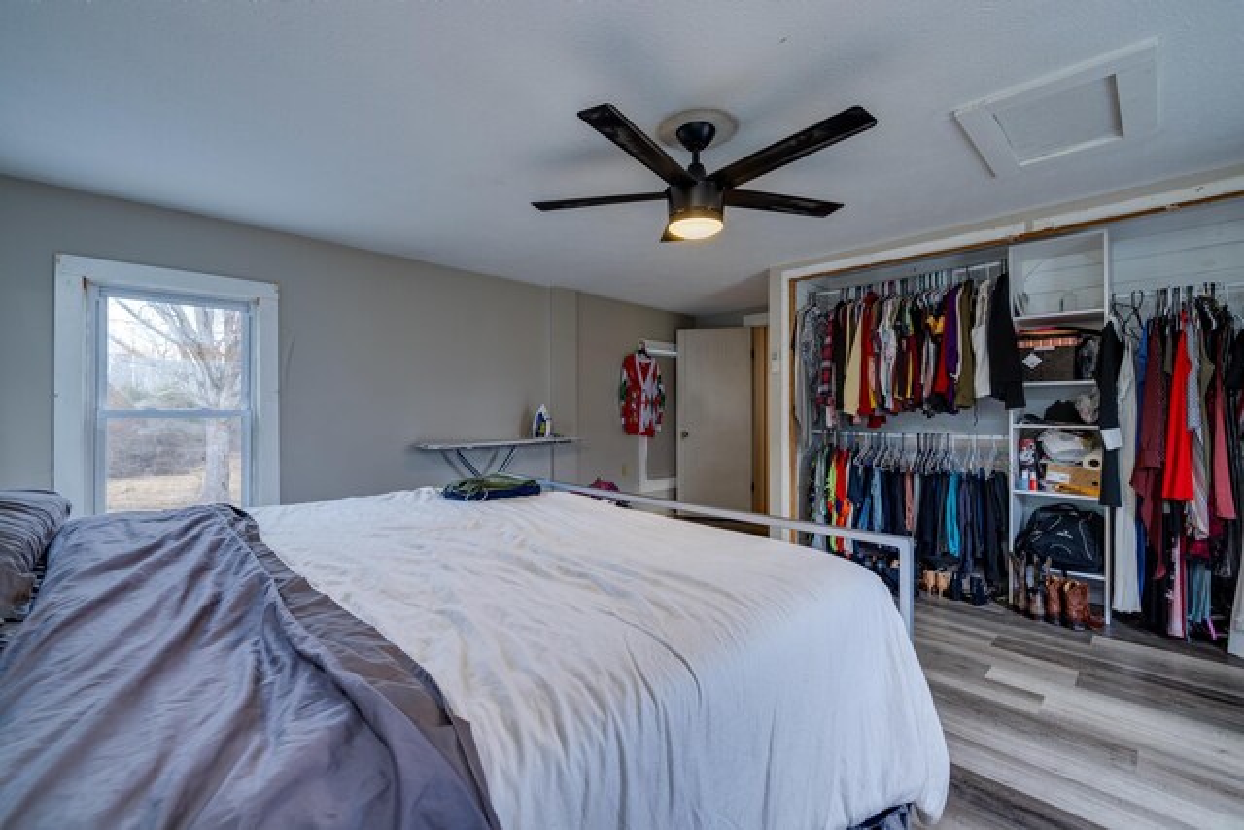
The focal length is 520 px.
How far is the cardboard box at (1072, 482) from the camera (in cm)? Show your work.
Endpoints: (1043, 477), (1100, 483)
Real span ≈ 31.6 cm
Span in the image = √((1100 - 1043)² + (483 - 477)²) = 57 px
Depth = focal length · real span / span in the image = 520 · 31.6 / 57 = 288.3 cm
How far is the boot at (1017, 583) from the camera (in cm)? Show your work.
Endpoints: (1014, 553), (1017, 612)
Real span ≈ 33.1 cm
Span in the image = √((1017 - 1014)² + (612 - 553)²) = 59 px
Depth = focal length · real span / span in the image = 520 · 33.1 / 59 = 291.7 cm
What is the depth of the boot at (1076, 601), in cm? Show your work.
Endpoints: (1075, 580), (1077, 629)
Real span ≈ 25.8 cm
Span in the image = √((1077 - 1075)² + (629 - 580)²) = 49 px
Depth = focal length · real span / span in the image = 520 · 25.8 / 49 = 273.8 cm
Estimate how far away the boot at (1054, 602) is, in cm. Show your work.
Endpoints: (1054, 575), (1053, 622)
Real span ≈ 25.4 cm
Span in the image = √((1054 - 1053)² + (622 - 575)²) = 47 px
Depth = focal length · real span / span in the image = 520 · 25.4 / 47 = 281.0 cm
